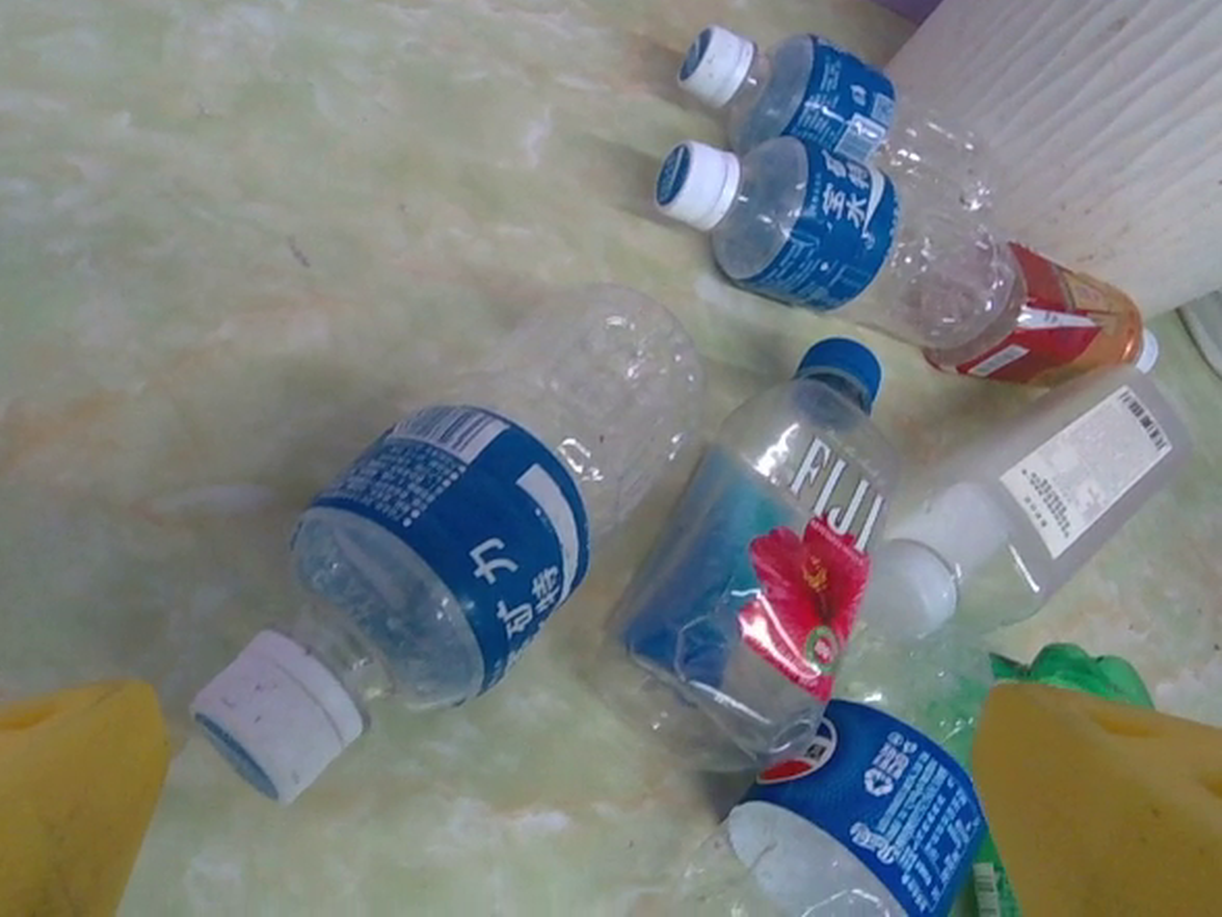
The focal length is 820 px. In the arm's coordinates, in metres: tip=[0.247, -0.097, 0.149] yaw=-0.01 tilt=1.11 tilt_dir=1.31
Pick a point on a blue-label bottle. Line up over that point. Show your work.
Blue-label bottle: at (443, 545)
Spot straight below the gripper: (319, 791)
Gap right in the image ≈ 0.006 m
Gap up in the image ≈ 0.042 m
Image right, in the arm's axes = (cos(yaw), sin(yaw)) = (cos(-0.01), sin(-0.01)) = (1.000, -0.010)
Image up, in the arm's axes = (-sin(yaw), cos(yaw)) = (0.010, 1.000)
Move = gap right × image right + gap up × image up = 0.006 × (1.000, -0.010) + 0.042 × (0.010, 1.000) = (0.006, 0.042) m
New position = tip + move = (0.247, -0.097) + (0.006, 0.042) = (0.253, -0.055) m
Distance to move = √(0.006² + 0.042²) = 0.042 m
Lined up to begin with (within 0.02 m)? 0.042 ≥ 0.02, so no
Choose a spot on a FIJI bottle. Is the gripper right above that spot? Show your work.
FIJI bottle: at (765, 566)
Spot straight below the gripper: (319, 791)
Gap right in the image ≈ 0.100 m
Gap up in the image ≈ 0.058 m
Image right, in the arm's axes = (cos(yaw), sin(yaw)) = (cos(-0.01), sin(-0.01)) = (1.000, -0.010)
Image up, in the arm's axes = (-sin(yaw), cos(yaw)) = (0.010, 1.000)
Move = gap right × image right + gap up × image up = 0.100 × (1.000, -0.010) + 0.058 × (0.010, 1.000) = (0.101, 0.057) m
New position = tip + move = (0.247, -0.097) + (0.101, 0.057) = (0.348, -0.040) m
Distance to move = √(0.101² + 0.057²) = 0.116 m
Lined up (within 0.02 m)? 0.116 ≥ 0.02, so no
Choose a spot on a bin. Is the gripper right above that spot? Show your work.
Bin: at (1119, 107)
Spot straight below the gripper: (319, 791)
Gap right in the image ≈ 0.281 m
Gap up in the image ≈ 0.284 m
Image right, in the arm's axes = (cos(yaw), sin(yaw)) = (cos(-0.01), sin(-0.01)) = (1.000, -0.010)
Image up, in the arm's axes = (-sin(yaw), cos(yaw)) = (0.010, 1.000)
Move = gap right × image right + gap up × image up = 0.281 × (1.000, -0.010) + 0.284 × (0.010, 1.000) = (0.284, 0.281) m
New position = tip + move = (0.247, -0.097) + (0.284, 0.281) = (0.531, 0.184) m
Distance to move = √(0.284² + 0.281²) = 0.400 m
Lined up (within 0.02 m)? 0.400 ≥ 0.02, so no
